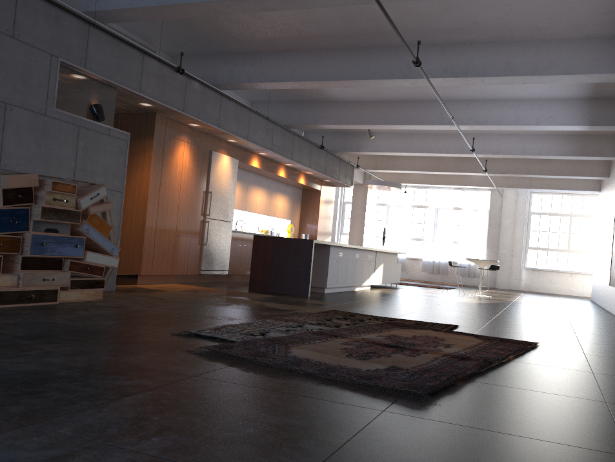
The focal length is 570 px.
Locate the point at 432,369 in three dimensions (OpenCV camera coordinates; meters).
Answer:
(0.85, 0.94, 3.85)

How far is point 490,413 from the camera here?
2.92 metres

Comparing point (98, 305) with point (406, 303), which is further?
point (406, 303)

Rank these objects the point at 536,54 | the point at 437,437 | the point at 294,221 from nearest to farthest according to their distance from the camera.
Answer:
the point at 437,437 < the point at 536,54 < the point at 294,221

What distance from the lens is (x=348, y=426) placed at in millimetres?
2505

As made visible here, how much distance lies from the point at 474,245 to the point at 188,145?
1458cm

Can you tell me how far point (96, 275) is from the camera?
21.4ft

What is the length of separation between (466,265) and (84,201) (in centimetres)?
1769

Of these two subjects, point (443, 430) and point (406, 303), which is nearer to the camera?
point (443, 430)

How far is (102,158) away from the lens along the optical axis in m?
7.52

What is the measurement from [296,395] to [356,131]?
12.4 m

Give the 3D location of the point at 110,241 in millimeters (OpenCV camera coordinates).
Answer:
(-2259, 128, 6698)

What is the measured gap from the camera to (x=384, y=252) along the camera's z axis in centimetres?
1417

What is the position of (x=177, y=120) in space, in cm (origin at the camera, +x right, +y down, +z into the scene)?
(-213, -182, 958)

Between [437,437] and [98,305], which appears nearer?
[437,437]

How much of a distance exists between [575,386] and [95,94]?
6.47 meters

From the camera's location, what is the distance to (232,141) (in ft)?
36.0

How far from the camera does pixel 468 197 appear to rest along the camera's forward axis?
22041mm

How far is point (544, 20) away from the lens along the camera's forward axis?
23.7 ft

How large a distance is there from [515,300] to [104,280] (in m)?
10.6

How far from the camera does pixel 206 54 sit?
9.98 m

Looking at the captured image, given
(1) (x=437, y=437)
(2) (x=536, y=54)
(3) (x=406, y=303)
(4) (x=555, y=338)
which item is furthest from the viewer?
(3) (x=406, y=303)

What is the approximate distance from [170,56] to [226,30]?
1.92m
